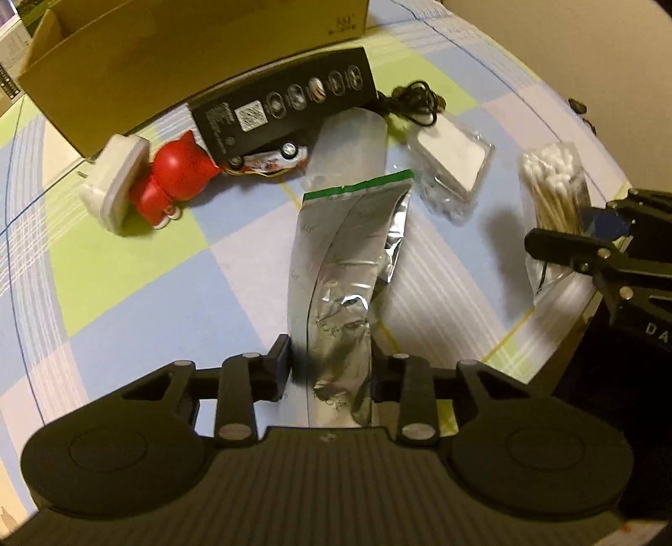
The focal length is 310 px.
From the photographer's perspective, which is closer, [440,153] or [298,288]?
[298,288]

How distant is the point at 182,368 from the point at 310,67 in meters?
0.169

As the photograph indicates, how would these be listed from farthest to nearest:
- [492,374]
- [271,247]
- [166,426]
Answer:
1. [271,247]
2. [492,374]
3. [166,426]

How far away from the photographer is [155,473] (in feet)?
0.138

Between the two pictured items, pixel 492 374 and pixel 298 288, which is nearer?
pixel 492 374

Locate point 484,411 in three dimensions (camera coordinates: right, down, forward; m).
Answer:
(0.037, 0.035, 0.063)

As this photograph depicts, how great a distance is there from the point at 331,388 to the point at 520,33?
1012mm

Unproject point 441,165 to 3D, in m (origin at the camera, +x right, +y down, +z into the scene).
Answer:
(0.069, -0.062, 0.176)

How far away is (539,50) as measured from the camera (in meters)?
0.565

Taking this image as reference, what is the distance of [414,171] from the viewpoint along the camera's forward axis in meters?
0.221

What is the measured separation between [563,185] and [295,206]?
6.51 inches

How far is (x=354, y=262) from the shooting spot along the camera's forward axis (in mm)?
134

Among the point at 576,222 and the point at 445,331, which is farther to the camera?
the point at 445,331

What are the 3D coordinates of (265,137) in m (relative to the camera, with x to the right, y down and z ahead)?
(-0.037, -0.075, 0.171)

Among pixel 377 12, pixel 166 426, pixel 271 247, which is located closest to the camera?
pixel 166 426

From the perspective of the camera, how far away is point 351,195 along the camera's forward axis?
149mm

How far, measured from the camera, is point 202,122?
0.151 m

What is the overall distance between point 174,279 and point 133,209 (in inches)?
2.84

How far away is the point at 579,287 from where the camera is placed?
0.650 ft

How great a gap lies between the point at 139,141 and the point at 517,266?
0.278 meters

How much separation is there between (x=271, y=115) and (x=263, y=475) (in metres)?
0.174

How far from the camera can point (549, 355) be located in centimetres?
18.3

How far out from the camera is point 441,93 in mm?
253
